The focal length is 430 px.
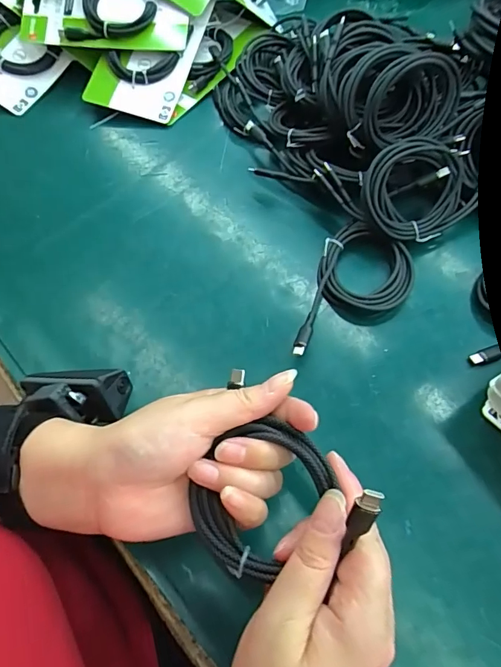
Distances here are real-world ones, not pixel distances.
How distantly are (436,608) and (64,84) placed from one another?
610 millimetres

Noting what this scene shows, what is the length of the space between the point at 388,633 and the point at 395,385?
18.4 cm

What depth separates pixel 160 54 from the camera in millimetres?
471

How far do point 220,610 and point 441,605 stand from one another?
0.137 meters

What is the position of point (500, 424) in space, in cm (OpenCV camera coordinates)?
(17.9, 6.5, 30.9)

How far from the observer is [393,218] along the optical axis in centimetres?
36.3

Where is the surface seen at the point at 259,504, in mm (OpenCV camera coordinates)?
(5, 86, 219)

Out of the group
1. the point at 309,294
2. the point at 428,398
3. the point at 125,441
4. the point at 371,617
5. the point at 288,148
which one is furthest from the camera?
the point at 288,148

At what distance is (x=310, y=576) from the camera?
0.193 metres

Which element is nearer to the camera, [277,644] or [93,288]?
[277,644]

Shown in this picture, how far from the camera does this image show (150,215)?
40.6cm

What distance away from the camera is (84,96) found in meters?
0.474

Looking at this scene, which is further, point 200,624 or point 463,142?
point 463,142

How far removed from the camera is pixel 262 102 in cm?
45.4

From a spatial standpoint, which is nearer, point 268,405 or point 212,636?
point 268,405

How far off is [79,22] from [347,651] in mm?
593

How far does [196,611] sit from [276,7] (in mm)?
668

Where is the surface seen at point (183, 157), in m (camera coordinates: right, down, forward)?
(-0.069, -0.180, 0.442)

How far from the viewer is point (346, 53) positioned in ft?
1.243

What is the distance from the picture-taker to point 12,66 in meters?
0.495

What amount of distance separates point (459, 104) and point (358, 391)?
27.6cm

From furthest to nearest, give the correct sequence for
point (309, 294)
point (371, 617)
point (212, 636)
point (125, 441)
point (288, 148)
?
point (288, 148) > point (309, 294) > point (212, 636) > point (125, 441) > point (371, 617)

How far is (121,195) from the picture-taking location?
0.421 meters
